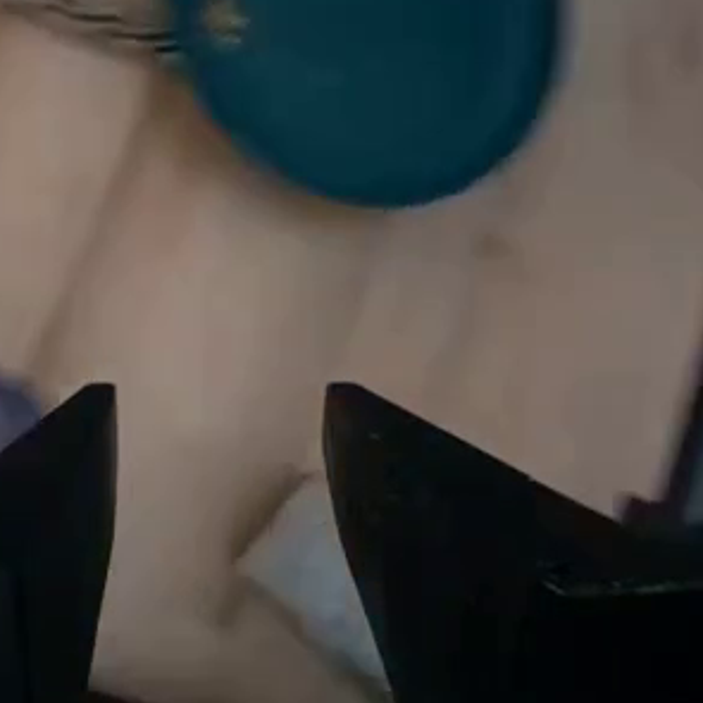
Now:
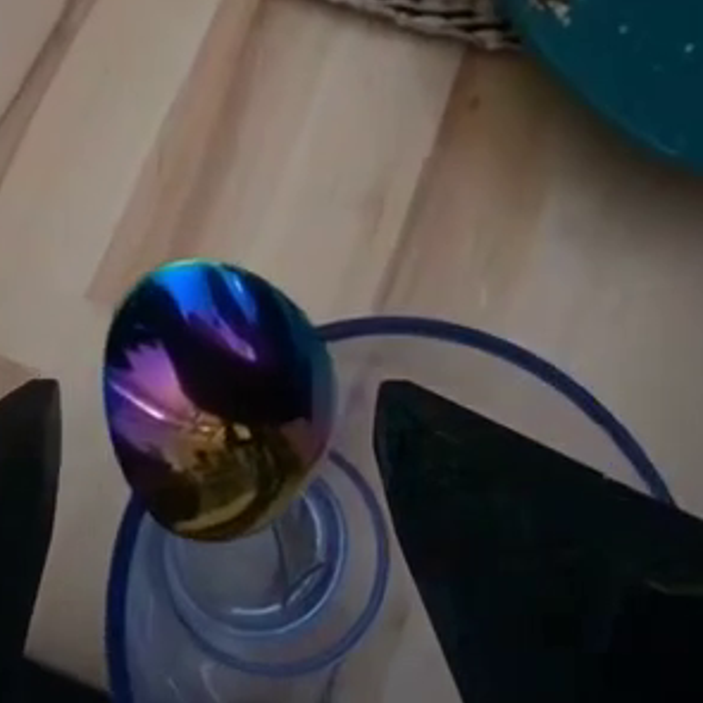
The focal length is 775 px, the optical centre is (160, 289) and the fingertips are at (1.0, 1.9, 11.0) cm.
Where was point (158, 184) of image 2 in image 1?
out of view
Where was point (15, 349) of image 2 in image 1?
out of view
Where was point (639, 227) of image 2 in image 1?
[271, 219]
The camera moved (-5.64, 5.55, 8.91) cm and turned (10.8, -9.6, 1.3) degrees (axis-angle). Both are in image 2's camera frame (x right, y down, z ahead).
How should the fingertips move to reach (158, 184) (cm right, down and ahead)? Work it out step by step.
In image 1: out of view, so can't triangulate
Estimated depth ≈ 27.6 cm
Right of the camera = (x - centre x) · depth / focal length = (158 - 160) · 27.6 / 775 = -0.1 cm
Down from the camera = (y - centre y) · depth / focal length = (184 - 289) · 27.6 / 775 = -3.7 cm
From the fingertips = (right, down, depth) - fingertips = (-0.1, -3.7, 27.6) - (1.0, 1.9, 11.0) = (-1.1, -5.6, 16.6) cm
Between the fingers? no
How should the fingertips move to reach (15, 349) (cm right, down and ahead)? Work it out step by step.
In image 1: out of view, so can't triangulate
Estimated depth ≈ 26.0 cm
Right of the camera = (x - centre x) · depth / focal length = (15 - 160) · 26.0 / 775 = -4.9 cm
Down from the camera = (y - centre y) · depth / focal length = (349 - 289) · 26.0 / 775 = 2.0 cm
From the fingertips = (right, down, depth) - fingertips = (-4.9, 2.0, 26.0) - (1.0, 1.9, 11.0) = (-5.9, 0.1, 15.0) cm
Between the fingers? no
